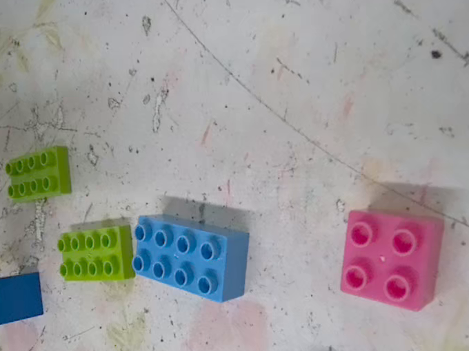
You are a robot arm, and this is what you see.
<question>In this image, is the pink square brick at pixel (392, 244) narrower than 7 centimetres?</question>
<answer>yes</answer>
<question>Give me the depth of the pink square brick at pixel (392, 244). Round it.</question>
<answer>Close to 17 centimetres.</answer>
